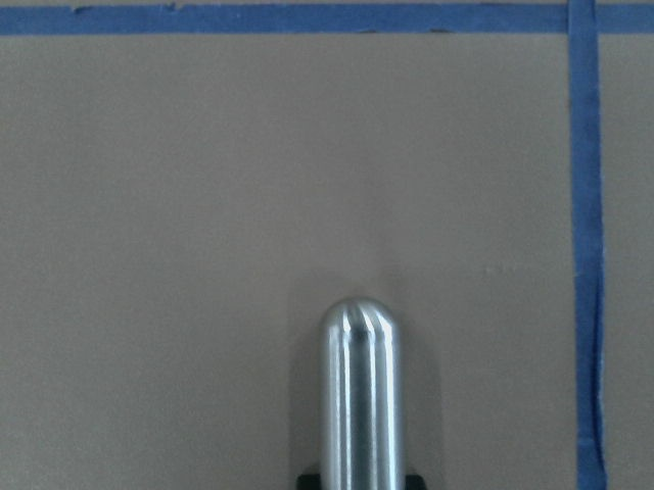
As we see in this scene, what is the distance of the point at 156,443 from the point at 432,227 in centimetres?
11.4

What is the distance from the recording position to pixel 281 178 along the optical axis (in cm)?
15.6

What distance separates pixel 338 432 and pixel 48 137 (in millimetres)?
133

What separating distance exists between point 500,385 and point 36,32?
0.19 meters

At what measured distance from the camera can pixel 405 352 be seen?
0.15 metres

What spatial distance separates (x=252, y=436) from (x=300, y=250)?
6.2 cm

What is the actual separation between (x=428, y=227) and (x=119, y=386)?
0.371 ft

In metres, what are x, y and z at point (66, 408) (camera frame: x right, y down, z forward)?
(-0.085, 0.052, 0.154)

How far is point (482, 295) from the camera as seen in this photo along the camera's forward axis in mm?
154

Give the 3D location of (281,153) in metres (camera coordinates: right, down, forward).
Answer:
(-0.015, -0.031, 0.156)

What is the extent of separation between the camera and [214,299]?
0.15 meters

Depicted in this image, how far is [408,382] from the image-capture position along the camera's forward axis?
0.15 meters

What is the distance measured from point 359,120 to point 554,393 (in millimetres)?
108

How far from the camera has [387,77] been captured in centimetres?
15.6

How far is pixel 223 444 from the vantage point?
15.3cm

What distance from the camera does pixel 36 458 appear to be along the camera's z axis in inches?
6.05

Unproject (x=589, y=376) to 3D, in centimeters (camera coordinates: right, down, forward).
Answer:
(8.4, 4.1, 15.2)

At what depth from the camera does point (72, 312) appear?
0.15 meters
